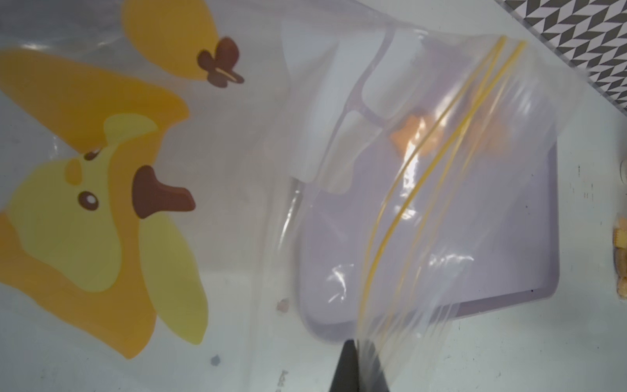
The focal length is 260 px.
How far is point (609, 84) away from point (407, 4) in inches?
19.74

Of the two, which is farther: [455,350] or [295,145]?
[455,350]

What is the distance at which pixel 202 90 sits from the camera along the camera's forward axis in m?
0.185

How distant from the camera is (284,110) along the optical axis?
0.203m

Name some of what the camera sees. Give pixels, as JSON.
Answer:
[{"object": "clear resealable bag", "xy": [437, 214]}]

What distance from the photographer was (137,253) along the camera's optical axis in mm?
173

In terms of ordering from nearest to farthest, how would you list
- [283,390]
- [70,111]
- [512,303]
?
1. [70,111]
2. [283,390]
3. [512,303]

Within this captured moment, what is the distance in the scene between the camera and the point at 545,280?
1.143ft

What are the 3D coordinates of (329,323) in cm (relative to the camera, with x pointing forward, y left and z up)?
(21.3, -1.4, -9.7)

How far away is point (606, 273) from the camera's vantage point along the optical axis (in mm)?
436

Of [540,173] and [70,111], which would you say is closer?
[70,111]

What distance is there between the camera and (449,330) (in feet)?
0.894

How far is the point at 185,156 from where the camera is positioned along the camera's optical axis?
0.181 meters

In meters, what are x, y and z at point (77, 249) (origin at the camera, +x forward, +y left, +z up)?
(0.164, 0.133, -0.028)

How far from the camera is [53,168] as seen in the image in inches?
6.29

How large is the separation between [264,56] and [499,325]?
1.252 ft

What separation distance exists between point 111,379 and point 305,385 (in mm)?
124

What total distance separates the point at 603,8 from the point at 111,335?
2.138 ft
